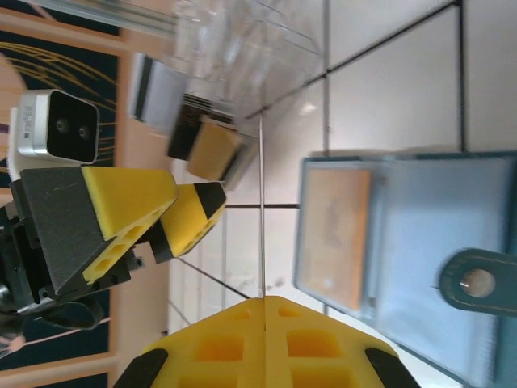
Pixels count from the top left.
Taking max over x of the image's centre point and the card holder at [435, 206], which would be picked, the centre or the object? -> the object
Hit the card holder at [435, 206] from its left side, as seen in the image: would it move toward the picture's middle? -> no
